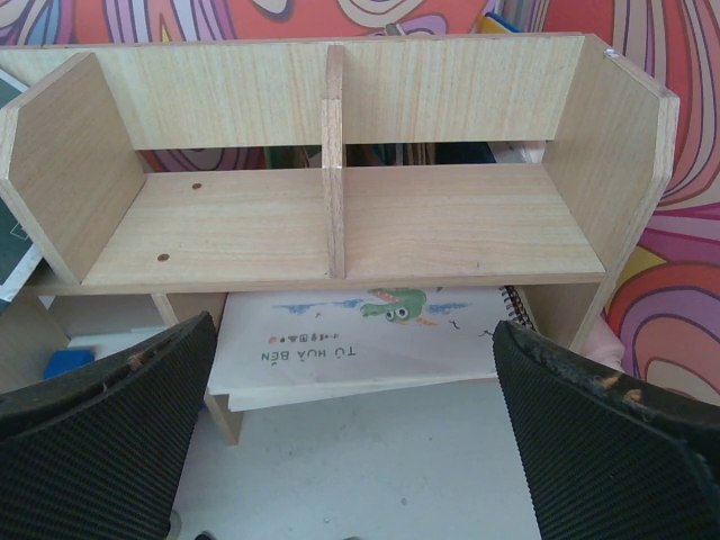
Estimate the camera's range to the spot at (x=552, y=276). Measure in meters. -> 0.309 m
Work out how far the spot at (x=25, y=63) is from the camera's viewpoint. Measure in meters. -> 0.334 m
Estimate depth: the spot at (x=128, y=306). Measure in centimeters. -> 60.9 cm
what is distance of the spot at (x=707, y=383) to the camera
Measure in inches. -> 15.5 in
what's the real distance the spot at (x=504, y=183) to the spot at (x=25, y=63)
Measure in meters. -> 0.390 m
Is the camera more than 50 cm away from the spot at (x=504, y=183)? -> nope
